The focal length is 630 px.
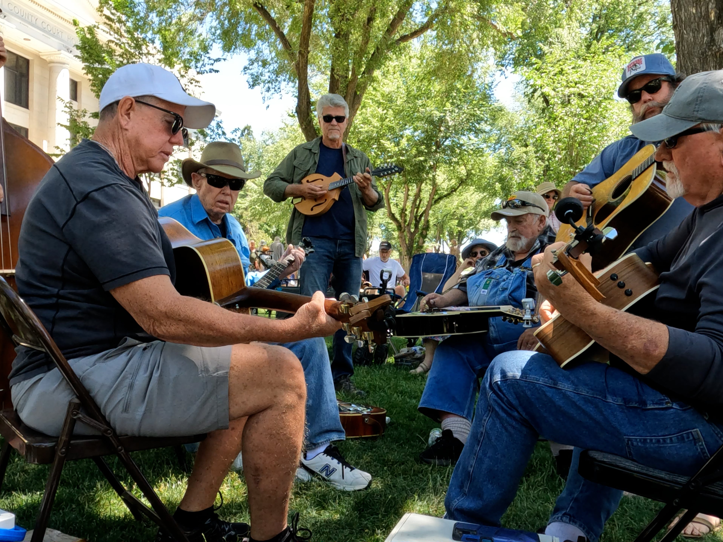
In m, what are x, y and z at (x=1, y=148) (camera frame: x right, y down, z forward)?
(-1.85, -0.63, 3.26)

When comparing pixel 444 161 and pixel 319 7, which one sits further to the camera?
pixel 444 161

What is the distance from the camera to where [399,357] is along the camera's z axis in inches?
317

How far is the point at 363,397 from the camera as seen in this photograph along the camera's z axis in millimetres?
5398

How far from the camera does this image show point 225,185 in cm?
425

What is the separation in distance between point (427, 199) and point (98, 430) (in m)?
29.9

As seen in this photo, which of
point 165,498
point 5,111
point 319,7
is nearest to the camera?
point 165,498

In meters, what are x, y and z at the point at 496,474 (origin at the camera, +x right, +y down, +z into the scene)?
(0.45, 0.68, 2.11)

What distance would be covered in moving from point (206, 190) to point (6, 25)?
29.2 meters

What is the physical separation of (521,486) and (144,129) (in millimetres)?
2581

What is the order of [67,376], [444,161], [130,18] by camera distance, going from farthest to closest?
[444,161] > [130,18] > [67,376]

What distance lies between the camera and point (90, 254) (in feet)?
6.58

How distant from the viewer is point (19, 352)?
227 cm

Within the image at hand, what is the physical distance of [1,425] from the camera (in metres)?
2.28

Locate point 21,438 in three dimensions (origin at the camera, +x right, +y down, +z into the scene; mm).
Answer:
(-1104, 545, 2055)

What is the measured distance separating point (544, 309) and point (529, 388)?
2.87 feet

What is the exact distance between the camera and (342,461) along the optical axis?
11.2 feet

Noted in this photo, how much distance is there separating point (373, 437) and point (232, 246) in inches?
67.3

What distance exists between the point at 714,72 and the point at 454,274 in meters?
4.69

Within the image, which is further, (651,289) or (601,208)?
(601,208)

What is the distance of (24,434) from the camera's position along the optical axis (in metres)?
2.10

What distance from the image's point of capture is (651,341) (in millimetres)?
1788

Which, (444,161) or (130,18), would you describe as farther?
(444,161)
